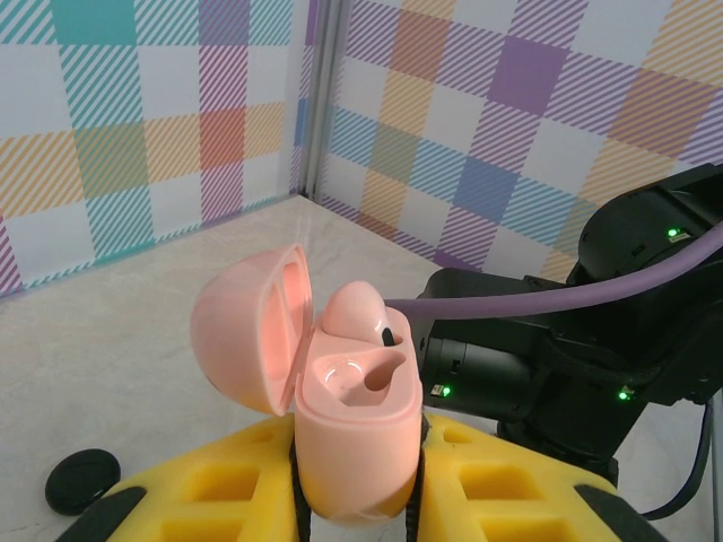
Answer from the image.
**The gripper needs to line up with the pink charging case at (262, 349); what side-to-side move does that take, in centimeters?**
left by 1.5 centimeters

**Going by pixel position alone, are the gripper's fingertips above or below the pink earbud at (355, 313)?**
below

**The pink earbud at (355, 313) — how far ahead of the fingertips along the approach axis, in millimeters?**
6 millimeters

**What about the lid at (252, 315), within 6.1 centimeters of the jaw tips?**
yes

